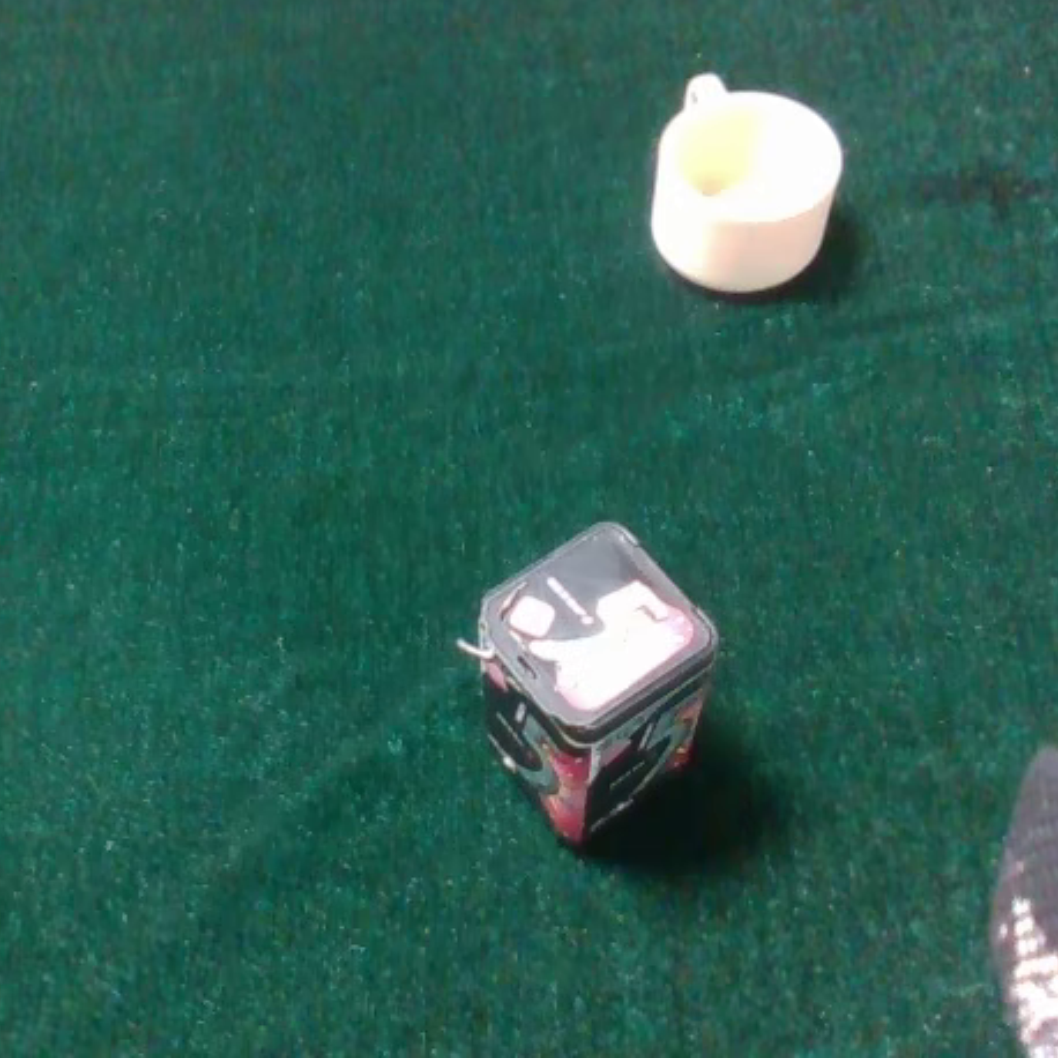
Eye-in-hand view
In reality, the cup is 0.056 m wide.
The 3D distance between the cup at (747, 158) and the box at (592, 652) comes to 0.231 m.
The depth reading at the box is 0.313 m.
